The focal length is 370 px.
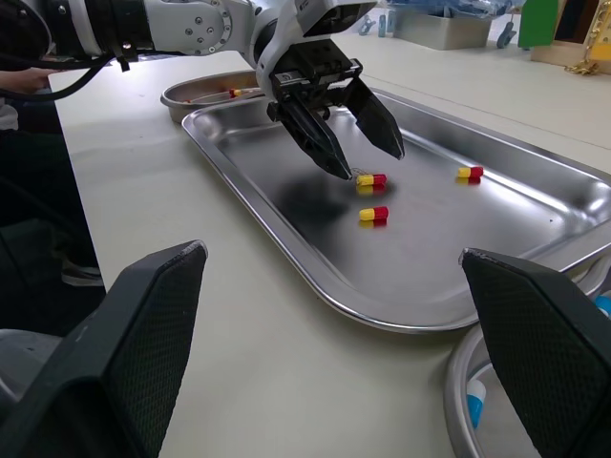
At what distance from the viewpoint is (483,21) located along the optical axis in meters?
0.665

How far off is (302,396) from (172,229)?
5.76 inches

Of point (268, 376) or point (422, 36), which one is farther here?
point (422, 36)

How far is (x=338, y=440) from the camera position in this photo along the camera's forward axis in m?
0.134

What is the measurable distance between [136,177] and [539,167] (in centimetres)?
30.9

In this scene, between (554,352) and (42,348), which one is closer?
(554,352)

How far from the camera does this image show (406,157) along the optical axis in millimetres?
319

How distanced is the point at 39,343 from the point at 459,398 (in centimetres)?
33.5

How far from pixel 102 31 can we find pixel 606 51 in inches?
23.09

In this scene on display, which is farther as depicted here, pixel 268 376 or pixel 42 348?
pixel 42 348

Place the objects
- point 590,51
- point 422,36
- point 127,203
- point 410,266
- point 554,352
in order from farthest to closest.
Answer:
1. point 422,36
2. point 590,51
3. point 127,203
4. point 410,266
5. point 554,352

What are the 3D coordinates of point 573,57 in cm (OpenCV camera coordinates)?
(39.8, -25.2, 53.9)

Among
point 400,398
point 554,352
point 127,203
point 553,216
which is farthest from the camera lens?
point 127,203

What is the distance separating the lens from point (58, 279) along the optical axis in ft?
3.914

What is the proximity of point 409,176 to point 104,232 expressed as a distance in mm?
224

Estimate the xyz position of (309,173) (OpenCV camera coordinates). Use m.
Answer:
(0.005, -0.045, 0.302)

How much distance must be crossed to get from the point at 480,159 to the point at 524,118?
0.137 metres

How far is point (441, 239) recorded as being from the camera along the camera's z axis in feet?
0.751

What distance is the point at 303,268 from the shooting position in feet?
0.590

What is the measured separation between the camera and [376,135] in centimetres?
30.4

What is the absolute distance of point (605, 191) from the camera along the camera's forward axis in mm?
224

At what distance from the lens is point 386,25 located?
0.801 m

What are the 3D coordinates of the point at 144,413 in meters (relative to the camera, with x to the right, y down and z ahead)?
(-0.027, 0.032, 0.064)
